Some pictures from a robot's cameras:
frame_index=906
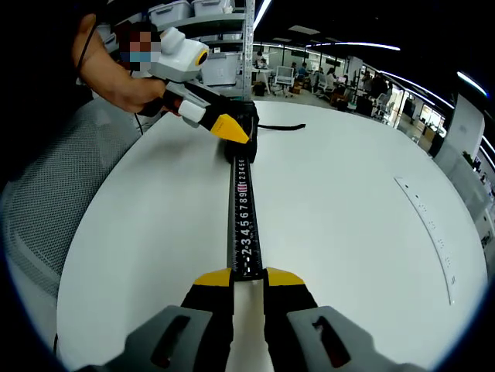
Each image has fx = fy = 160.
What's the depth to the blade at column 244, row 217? 158 millimetres
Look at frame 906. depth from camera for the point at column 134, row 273 117 millimetres
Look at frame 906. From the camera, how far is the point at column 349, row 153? 295 millimetres
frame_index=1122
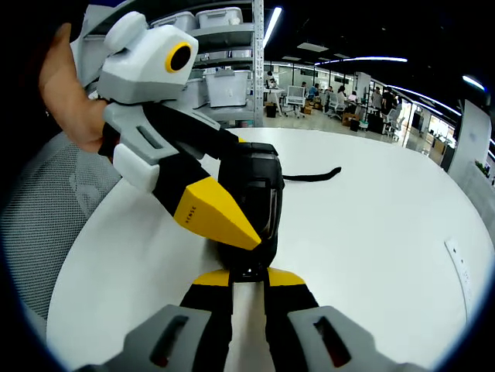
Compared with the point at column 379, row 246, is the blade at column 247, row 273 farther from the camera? nope
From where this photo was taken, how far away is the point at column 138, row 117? 84 millimetres
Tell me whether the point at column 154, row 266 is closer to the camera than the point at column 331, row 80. yep
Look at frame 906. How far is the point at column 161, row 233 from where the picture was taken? 154 millimetres
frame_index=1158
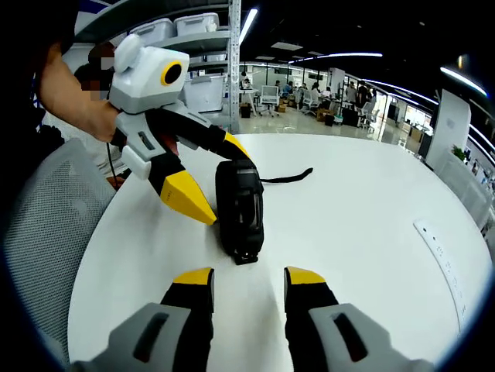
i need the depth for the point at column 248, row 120 3665 millimetres
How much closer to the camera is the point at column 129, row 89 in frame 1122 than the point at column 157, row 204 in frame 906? 114 millimetres
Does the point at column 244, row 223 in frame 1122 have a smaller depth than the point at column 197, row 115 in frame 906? yep
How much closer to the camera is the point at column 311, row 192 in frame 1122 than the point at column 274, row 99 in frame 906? 3202 millimetres
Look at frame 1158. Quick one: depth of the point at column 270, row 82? 4872 millimetres
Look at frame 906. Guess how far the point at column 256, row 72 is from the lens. 3587 millimetres
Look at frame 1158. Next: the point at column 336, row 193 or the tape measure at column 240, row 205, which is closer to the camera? the tape measure at column 240, row 205
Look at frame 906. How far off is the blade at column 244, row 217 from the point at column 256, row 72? 4715 millimetres
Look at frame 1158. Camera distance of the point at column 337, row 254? 170 millimetres
